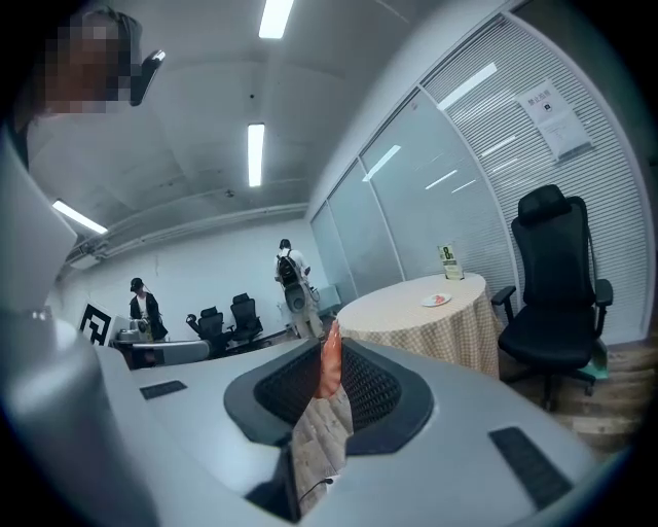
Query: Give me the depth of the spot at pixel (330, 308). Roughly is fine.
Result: 128 inches
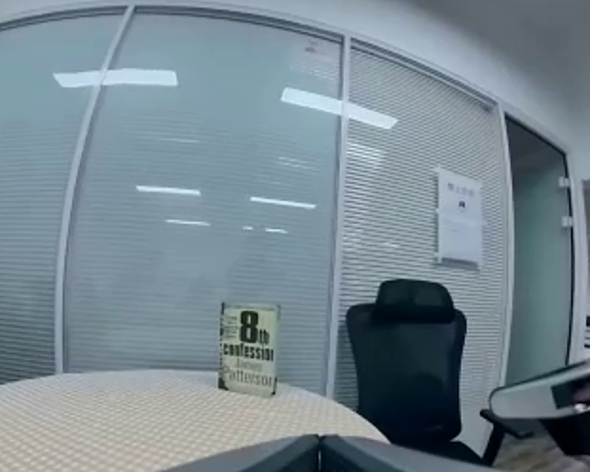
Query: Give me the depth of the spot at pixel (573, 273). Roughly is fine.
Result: 65 inches
